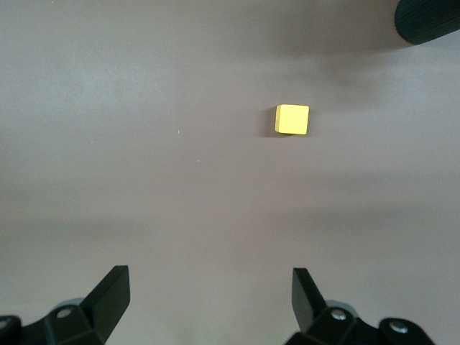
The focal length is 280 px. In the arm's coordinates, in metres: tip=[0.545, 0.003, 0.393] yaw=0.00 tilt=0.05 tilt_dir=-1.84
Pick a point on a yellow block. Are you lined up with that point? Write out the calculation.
Yellow block: at (291, 116)
Spot straight below the gripper: (227, 169)
Offset right in the picture ≈ 0.115 m
Offset up in the picture ≈ 0.102 m
Picture right, in the arm's axes = (cos(yaw), sin(yaw)) = (cos(0.00), sin(0.00)) = (1.000, 0.000)
Picture up, in the arm's axes = (-sin(yaw), cos(yaw)) = (0.000, 1.000)
Move = offset right · picture right + offset up · picture up = 0.115 · (1.000, 0.000) + 0.102 · (0.000, 1.000) = (0.115, 0.102) m
Goal = tip + move = (0.545, 0.003) + (0.115, 0.102) = (0.660, 0.105) m
Distance to move = √(0.115² + 0.102²) = 0.154 m
Lined up (within 0.02 m)? 0.154 ≥ 0.02, so no
